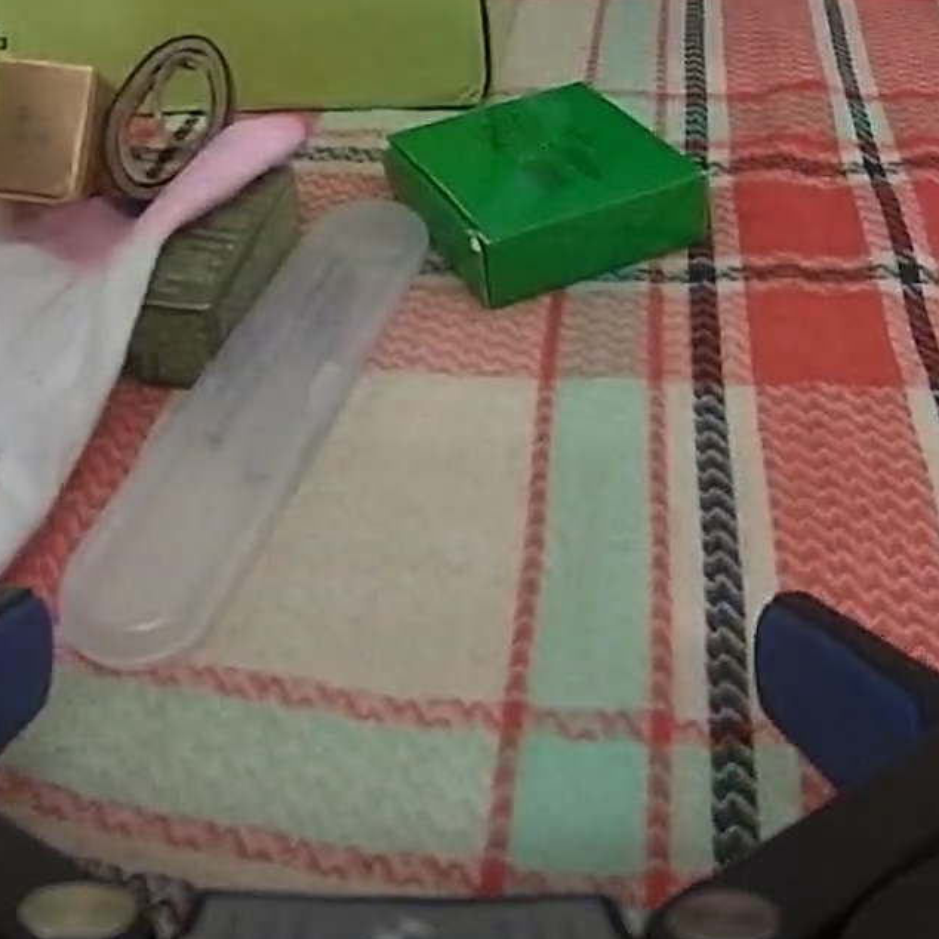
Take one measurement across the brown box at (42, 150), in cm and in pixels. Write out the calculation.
Physical span ≈ 3.2 cm
Opposite edges: (35, 202), (54, 62)
Span in pixels = √((54 − 35)² + (202 − 62)²) = 141 px
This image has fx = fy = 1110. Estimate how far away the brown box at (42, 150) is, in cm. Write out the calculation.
Depth = focal length × physical span / span in pixels = 1110 × 3.2 / 141 = 25.2 cm
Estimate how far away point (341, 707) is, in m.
0.166
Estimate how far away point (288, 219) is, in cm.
27.2
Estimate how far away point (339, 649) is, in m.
0.176
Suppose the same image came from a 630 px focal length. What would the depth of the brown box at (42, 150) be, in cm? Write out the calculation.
Depth = focal length × physical span / span in pixels = 630 × 3.2 / 141 = 14.3 cm
